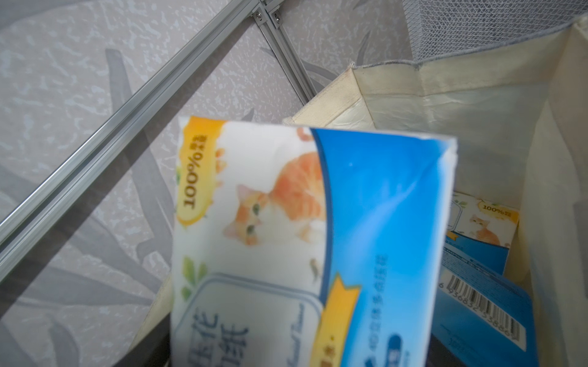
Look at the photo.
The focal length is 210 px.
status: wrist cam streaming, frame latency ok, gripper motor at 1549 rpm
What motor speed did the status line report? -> 1549 rpm
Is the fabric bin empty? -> No, there are packs inside it.
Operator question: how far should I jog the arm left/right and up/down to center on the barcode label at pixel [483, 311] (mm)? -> 126mm to the right; 45mm down
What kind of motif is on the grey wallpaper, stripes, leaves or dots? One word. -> Leaves
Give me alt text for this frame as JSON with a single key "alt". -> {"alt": "A blue and white tissue pack with an orange cat on it, held up close over an open cream fabric bin containing similar packs"}
